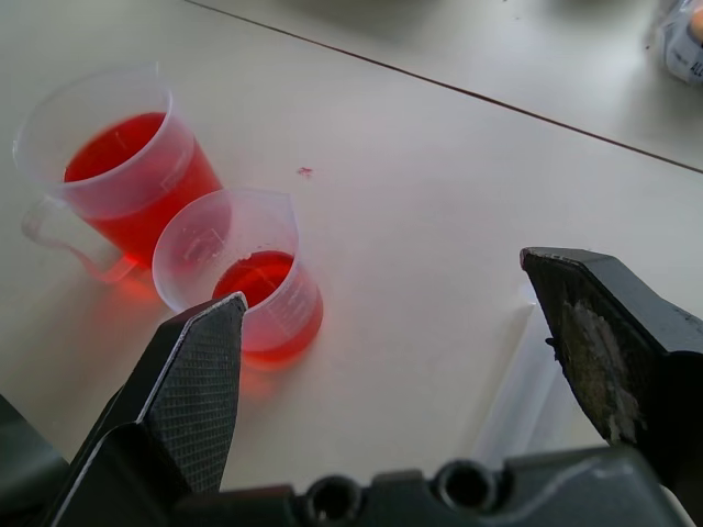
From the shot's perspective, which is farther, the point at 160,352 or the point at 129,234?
the point at 129,234

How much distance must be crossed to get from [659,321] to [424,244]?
0.228 metres

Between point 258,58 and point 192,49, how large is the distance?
0.231 feet

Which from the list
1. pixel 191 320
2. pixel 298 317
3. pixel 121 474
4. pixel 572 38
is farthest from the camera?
pixel 572 38

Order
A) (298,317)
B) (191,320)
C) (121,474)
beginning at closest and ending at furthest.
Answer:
1. (121,474)
2. (191,320)
3. (298,317)

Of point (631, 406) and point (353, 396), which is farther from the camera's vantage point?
point (353, 396)

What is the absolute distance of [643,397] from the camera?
0.064 meters

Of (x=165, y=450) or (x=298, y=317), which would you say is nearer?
(x=165, y=450)

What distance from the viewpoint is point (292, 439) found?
239mm

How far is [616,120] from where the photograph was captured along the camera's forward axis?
0.326 meters

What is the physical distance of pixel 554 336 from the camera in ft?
0.301

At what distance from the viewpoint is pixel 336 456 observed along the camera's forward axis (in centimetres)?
23.4

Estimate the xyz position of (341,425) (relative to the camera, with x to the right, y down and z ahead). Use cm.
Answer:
(-0.3, 9.0, 24.1)

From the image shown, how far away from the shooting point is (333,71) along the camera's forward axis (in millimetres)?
374

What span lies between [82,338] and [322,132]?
22.8cm

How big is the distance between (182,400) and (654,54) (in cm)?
44.5

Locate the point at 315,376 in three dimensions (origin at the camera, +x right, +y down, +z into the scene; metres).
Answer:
(-0.018, 0.066, 0.254)

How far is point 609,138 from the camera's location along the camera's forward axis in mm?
319

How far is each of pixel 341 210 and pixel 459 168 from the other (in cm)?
9.3

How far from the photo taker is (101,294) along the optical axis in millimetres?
300

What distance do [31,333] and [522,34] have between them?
1.493ft

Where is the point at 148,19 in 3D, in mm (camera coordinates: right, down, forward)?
(-203, -252, 439)

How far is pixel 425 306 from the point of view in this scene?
0.884 ft
